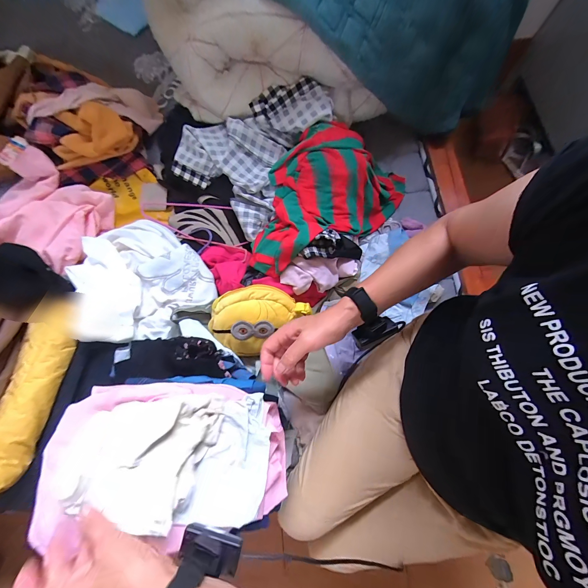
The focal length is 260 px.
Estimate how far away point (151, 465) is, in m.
0.33
